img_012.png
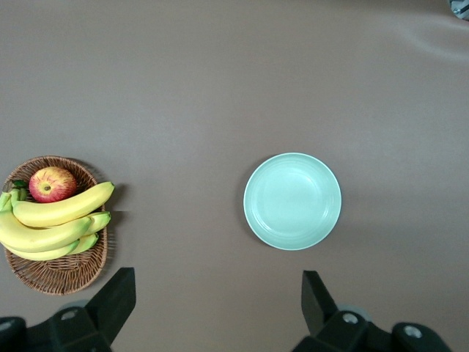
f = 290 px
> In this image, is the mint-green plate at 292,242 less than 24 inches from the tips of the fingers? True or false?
True.
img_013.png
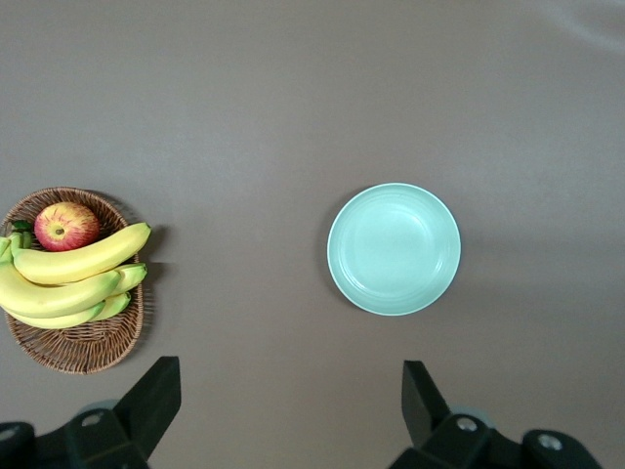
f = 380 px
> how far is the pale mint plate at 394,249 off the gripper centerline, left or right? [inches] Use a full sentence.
The sideways correction needed to align the end effector with the pale mint plate at 394,249 is 5.1 inches to the right.
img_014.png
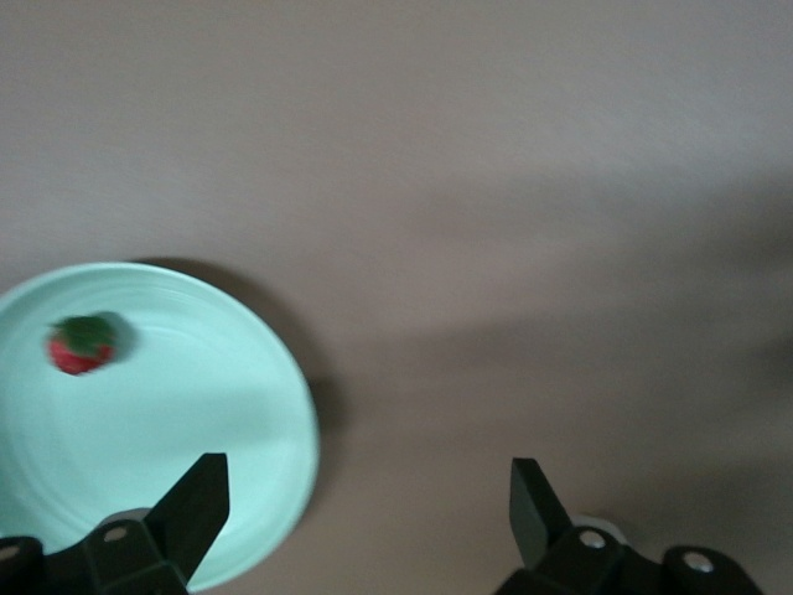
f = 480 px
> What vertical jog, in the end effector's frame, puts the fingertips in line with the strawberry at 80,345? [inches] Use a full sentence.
In the wrist view, the vertical jog that puts the tool tip in line with the strawberry at 80,345 is 1.3 inches up.
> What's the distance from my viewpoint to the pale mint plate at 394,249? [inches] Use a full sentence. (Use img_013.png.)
The pale mint plate at 394,249 lies at roughly 22.9 inches from the camera.
